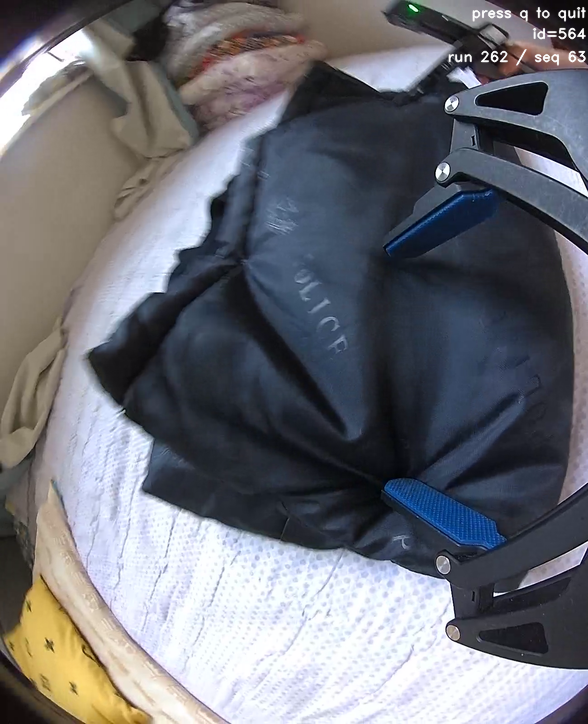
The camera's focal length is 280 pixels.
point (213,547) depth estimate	17 centimeters.
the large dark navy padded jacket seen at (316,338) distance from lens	11 centimeters.
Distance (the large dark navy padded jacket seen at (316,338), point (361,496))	7 centimeters.
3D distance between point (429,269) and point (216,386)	11 centimeters.
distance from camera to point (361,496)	11 centimeters.
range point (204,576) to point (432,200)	27 centimeters.
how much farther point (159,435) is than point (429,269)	2 centimeters.
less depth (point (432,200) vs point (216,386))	Point (432,200).
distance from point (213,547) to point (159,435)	11 centimeters.
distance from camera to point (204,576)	17 centimeters.
